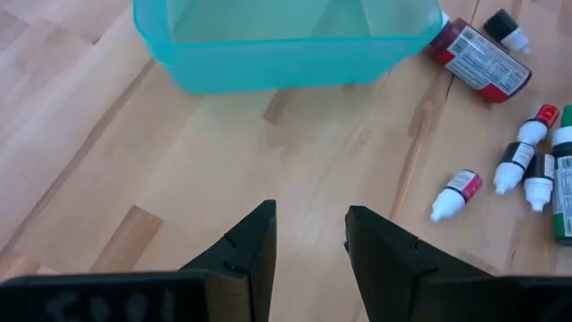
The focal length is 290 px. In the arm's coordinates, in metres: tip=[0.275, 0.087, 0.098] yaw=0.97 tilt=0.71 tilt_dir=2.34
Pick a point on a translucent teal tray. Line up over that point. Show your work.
Translucent teal tray: pixel (231, 45)
Where the gripper would land: (280, 238)
Gap right in the image ≈ -0.038 m
Gap up in the image ≈ 0.099 m
Image right, in the arm's axes = (cos(yaw), sin(yaw)) = (cos(0.97), sin(0.97)) = (0.565, 0.825)
Image up, in the arm's axes = (-sin(yaw), cos(yaw)) = (-0.825, 0.565)
Move = gap right × image right + gap up × image up = -0.038 × (0.565, 0.825) + 0.099 × (-0.825, 0.565) = (-0.103, 0.025) m
Goal = tip + move = (0.275, 0.087) + (-0.103, 0.025) = (0.172, 0.112) m
Distance to move = √((-0.103)² + 0.025²) = 0.106 m
Lined up already (within 0.02 m)? 0.106 ≥ 0.02, so no
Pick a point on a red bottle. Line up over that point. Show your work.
Red bottle: pixel (459, 48)
Where the gripper would land: (280, 238)
Gap right in the image ≈ 0.141 m
Gap up in the image ≈ 0.149 m
Image right, in the arm's axes = (cos(yaw), sin(yaw)) = (cos(0.97), sin(0.97)) = (0.565, 0.825)
Image up, in the arm's axes = (-sin(yaw), cos(yaw)) = (-0.825, 0.565)
Move = gap right × image right + gap up × image up = 0.141 × (0.565, 0.825) + 0.149 × (-0.825, 0.565) = (-0.043, 0.201) m
Goal = tip + move = (0.275, 0.087) + (-0.043, 0.201) = (0.232, 0.288) m
Distance to move = √((-0.043)² + 0.201²) = 0.206 m
Lined up already (within 0.02 m)? 0.206 ≥ 0.02, so no
